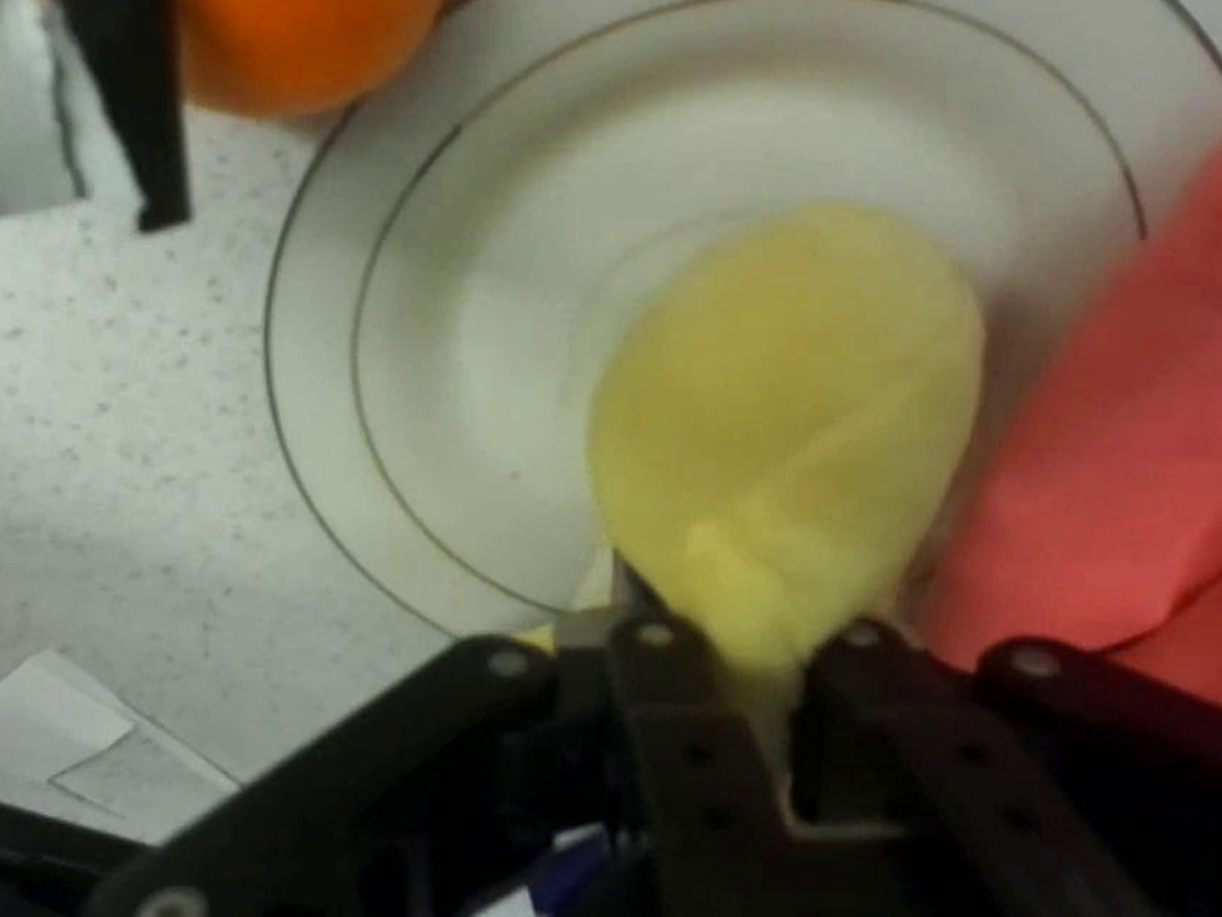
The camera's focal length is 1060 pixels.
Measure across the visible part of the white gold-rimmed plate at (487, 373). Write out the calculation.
True span ≈ 14.2 cm
Edge pixels: (269, 395), (1193, 23)
Apparent span = √((1193 - 269)² + (395 - 23)²) = 996 px
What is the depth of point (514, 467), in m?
0.199
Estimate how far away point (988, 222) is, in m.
0.162
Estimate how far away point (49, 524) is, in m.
0.223
